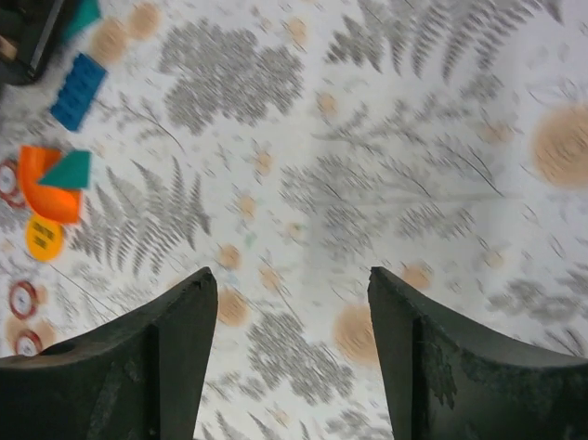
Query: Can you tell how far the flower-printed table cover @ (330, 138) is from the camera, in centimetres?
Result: ~28.0 centimetres
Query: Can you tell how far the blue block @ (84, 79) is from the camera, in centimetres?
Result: ~35.0 centimetres
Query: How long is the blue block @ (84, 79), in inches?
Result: ~2.5 inches
